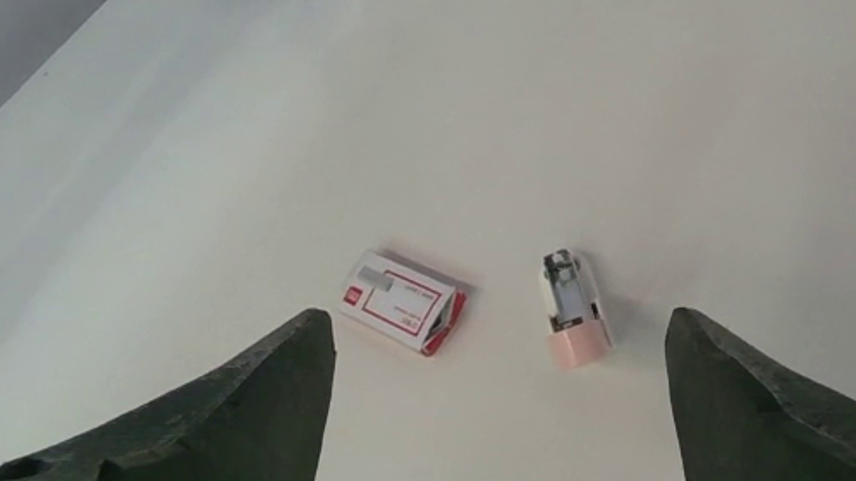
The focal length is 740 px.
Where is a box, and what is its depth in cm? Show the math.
Location: (408, 304)
Edges: (384, 334), (417, 268)
Span in the image = √((417 - 384)² + (334 - 268)²) = 74 px
Physical span ≈ 4.0 cm
Distance from the camera = focal length · physical span / span in the image = 740 · 4.0 / 74 = 40.0 cm
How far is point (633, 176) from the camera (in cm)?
41.2
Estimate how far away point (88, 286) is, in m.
0.51
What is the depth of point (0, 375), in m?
0.49
